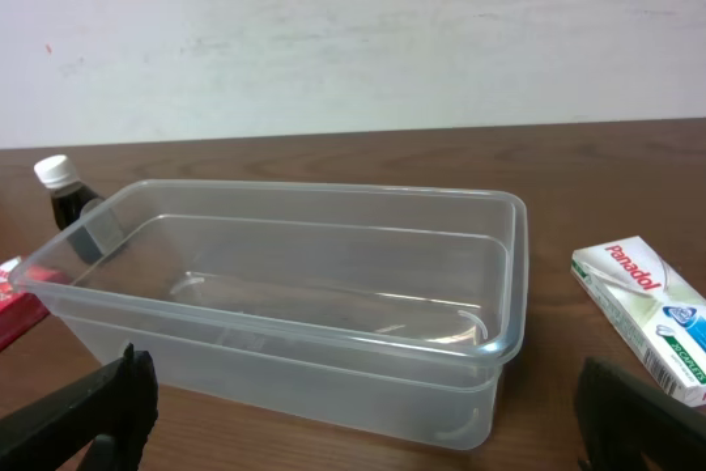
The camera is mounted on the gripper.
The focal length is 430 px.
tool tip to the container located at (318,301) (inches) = 10
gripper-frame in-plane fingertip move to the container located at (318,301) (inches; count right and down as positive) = (-2, 5)
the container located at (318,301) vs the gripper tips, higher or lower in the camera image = higher
